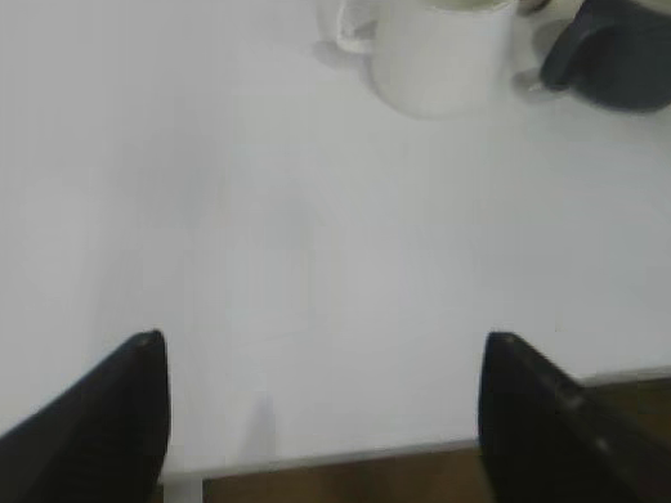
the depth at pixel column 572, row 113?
Approximately 17.3 in

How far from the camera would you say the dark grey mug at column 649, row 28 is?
Approximately 15.4 in

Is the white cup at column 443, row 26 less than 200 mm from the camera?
No

